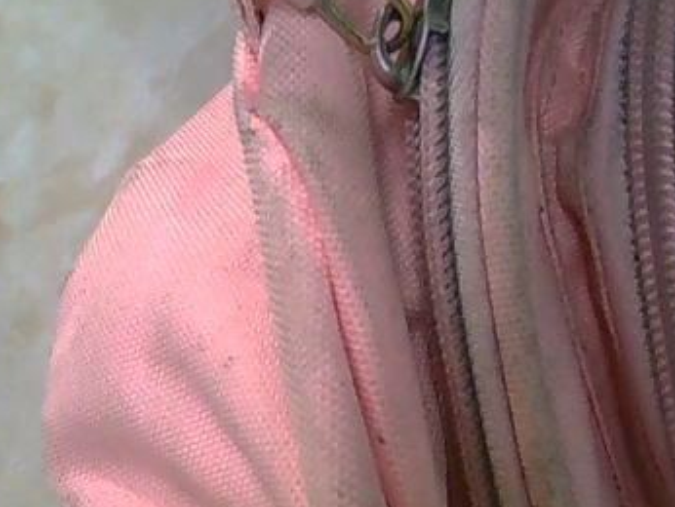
Find the depth of the spot at pixel (x=556, y=242).
(A) 156 mm
(B) 99 mm

(B) 99 mm

Find the depth of the spot at pixel (x=609, y=494).
(A) 185 mm
(B) 92 mm

(B) 92 mm

Find the depth of the spot at pixel (x=453, y=412).
(A) 44 mm
(B) 86 mm

(B) 86 mm

Find the depth of the spot at pixel (x=406, y=470).
(A) 71 mm
(B) 193 mm
(C) 117 mm
(D) 43 mm

(A) 71 mm

